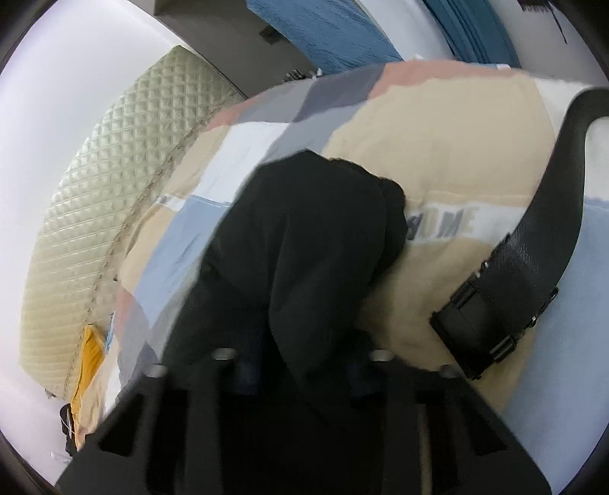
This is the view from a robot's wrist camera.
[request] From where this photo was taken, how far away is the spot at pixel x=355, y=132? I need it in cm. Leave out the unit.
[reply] 24.2
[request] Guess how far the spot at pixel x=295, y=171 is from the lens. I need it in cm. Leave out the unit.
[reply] 12.6
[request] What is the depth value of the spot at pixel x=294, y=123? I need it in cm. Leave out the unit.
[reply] 38.1
